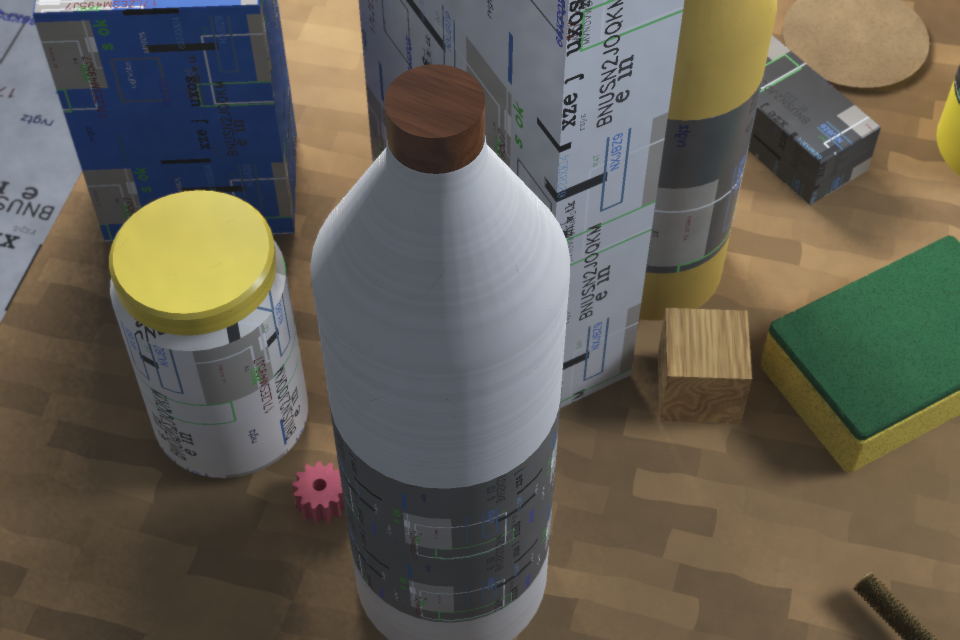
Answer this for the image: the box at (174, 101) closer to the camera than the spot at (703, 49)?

no

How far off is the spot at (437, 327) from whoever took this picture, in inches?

19.3

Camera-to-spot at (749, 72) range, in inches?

26.1

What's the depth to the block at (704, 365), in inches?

28.8

